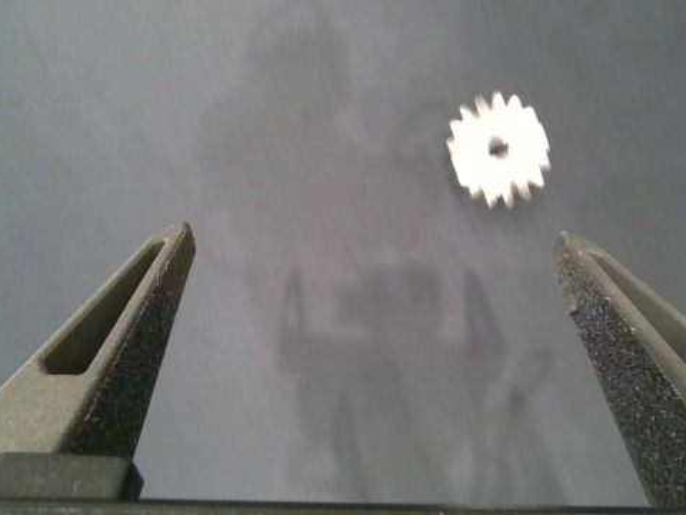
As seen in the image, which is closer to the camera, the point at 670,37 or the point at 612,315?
the point at 612,315

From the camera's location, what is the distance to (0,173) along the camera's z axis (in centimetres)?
29.6

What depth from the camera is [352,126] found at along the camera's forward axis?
0.920 feet

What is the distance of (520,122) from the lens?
0.799ft

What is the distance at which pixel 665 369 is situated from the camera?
82 mm

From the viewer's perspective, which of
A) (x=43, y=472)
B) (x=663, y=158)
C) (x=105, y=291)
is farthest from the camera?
(x=663, y=158)

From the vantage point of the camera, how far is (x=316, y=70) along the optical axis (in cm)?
28.2

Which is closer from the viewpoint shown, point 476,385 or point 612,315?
point 612,315

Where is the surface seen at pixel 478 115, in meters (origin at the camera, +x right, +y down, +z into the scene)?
(0.072, -0.075, 0.247)

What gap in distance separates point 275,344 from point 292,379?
0.024m

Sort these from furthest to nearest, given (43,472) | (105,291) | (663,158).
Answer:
(663,158)
(105,291)
(43,472)

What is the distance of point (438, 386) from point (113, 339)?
22.5 cm

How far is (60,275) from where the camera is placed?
293 mm

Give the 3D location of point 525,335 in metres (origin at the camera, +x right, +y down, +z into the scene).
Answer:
(0.106, 0.046, 0.273)

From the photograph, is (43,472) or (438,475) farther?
(438,475)

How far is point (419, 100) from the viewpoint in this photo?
27.8 cm

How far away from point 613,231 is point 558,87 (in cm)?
8.9

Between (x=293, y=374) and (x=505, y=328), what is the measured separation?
12.9 cm

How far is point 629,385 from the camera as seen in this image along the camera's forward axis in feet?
0.303

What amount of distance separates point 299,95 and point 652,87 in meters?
0.205

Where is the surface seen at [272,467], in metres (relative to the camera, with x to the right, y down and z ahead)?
(-0.044, 0.129, 0.284)

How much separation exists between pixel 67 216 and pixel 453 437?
0.277m

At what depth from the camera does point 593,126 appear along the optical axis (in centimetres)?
27.0
